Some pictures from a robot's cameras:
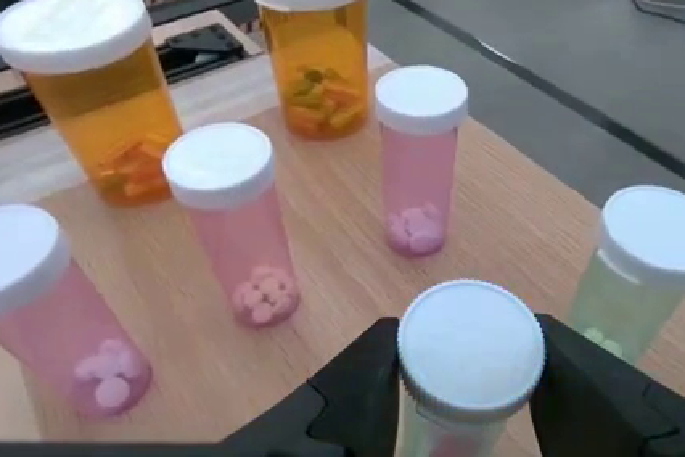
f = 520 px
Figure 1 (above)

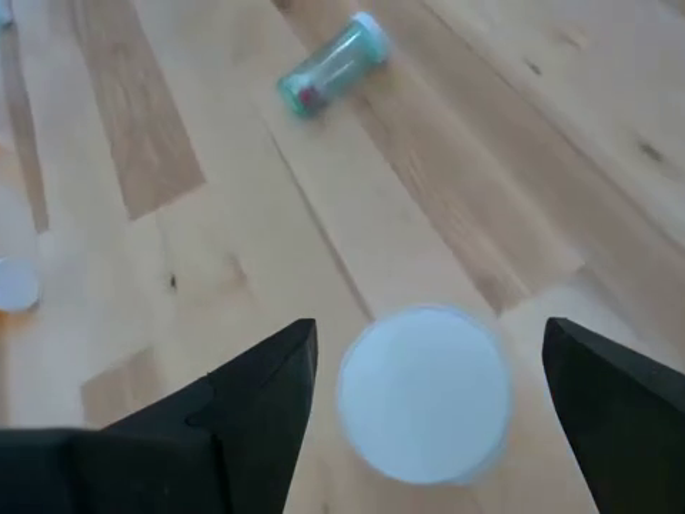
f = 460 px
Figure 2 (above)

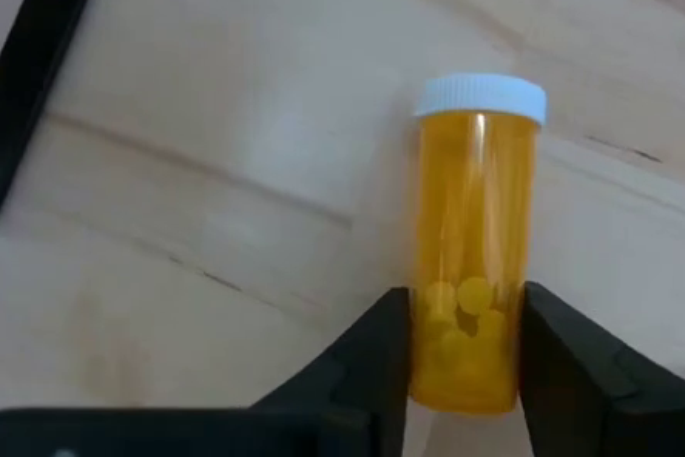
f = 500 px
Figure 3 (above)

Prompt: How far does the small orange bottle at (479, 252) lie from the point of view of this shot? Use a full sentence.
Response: From where the picture was taken, the small orange bottle at (479, 252) is about 9.4 cm away.

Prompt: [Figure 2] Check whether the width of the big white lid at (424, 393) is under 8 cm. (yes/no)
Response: yes

